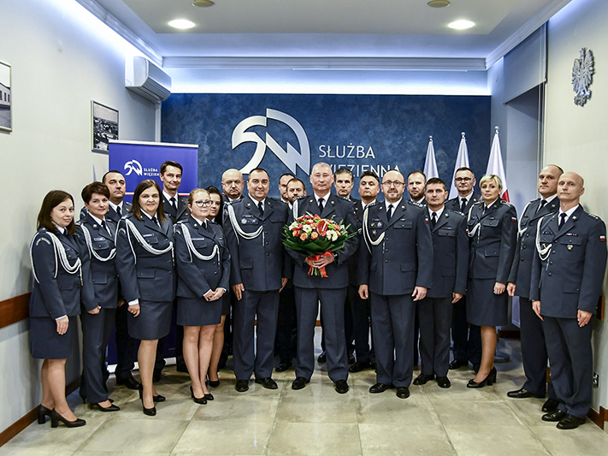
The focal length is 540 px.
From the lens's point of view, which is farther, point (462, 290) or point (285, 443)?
point (462, 290)

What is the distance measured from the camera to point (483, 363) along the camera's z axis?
4.86 metres

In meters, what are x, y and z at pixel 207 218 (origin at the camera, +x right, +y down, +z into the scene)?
(-0.81, -0.08, 4.58)

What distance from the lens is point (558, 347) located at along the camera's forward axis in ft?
13.5

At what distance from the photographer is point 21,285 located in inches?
156

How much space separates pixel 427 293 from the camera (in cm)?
476

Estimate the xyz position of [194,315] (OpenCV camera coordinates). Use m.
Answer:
(-0.87, 0.69, 4.34)

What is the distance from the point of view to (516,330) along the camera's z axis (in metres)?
6.64

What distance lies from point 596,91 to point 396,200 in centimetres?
178

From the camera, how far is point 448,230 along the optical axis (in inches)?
189

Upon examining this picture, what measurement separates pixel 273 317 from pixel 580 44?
11.7 feet

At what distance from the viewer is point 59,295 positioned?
3747mm

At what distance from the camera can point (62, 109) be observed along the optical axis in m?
4.75

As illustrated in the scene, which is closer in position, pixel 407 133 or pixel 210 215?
pixel 210 215

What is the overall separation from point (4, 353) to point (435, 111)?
6.04 meters

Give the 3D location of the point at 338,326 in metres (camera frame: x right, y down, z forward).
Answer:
(0.30, 0.85, 4.68)

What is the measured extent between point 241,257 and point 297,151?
130 inches

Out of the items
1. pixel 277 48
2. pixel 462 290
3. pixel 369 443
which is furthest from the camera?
pixel 277 48

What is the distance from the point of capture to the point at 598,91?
13.9 ft

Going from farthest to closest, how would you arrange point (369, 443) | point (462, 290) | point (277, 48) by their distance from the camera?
point (277, 48) > point (462, 290) > point (369, 443)

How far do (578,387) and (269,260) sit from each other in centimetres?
257

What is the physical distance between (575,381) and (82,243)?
3.77m

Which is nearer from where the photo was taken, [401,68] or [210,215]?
[210,215]
